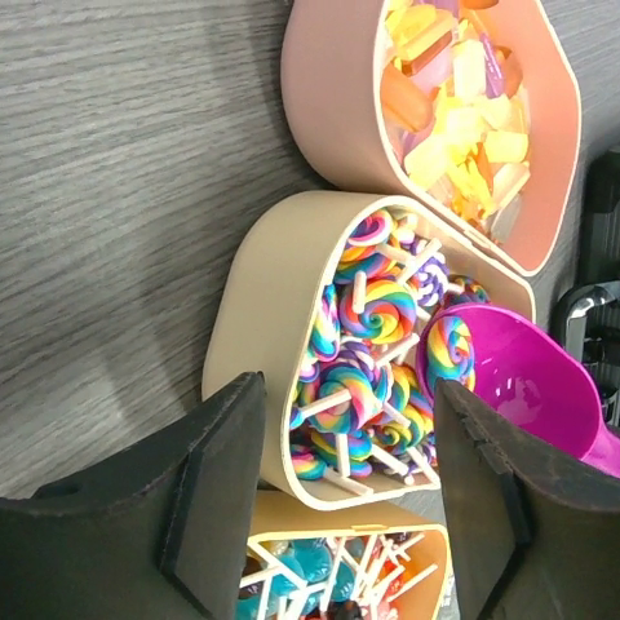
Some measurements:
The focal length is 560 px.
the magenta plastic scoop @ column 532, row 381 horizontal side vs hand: Right
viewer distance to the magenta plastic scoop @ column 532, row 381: 27.4cm
